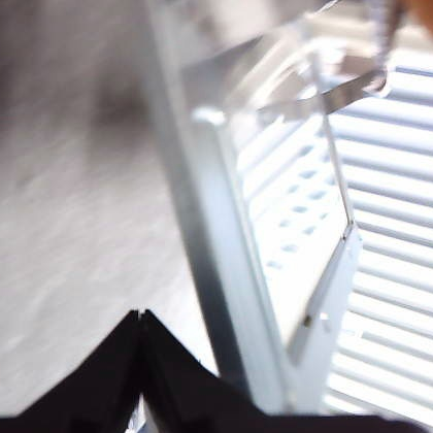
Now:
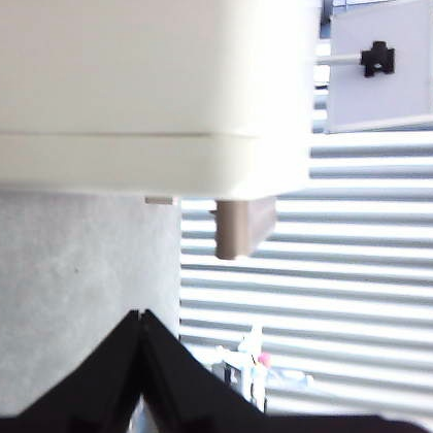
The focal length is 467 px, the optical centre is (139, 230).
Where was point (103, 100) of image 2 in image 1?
out of view
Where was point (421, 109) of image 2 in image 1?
out of view
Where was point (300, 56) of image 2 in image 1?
out of view
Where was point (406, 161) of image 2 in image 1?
out of view
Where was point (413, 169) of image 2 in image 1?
out of view
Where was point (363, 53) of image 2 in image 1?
out of view
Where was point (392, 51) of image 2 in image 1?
out of view
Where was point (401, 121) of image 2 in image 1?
out of view
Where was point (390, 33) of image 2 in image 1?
out of view
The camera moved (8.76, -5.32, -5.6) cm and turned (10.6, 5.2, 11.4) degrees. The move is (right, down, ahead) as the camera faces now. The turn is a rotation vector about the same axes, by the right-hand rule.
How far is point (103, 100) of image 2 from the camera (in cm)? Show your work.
Match in image 1: out of view, so can't triangulate
Depth by eye ≈ 9.5 cm
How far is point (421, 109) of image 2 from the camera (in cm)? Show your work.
Match in image 1: out of view, so can't triangulate
Depth by eye ≈ 94.9 cm
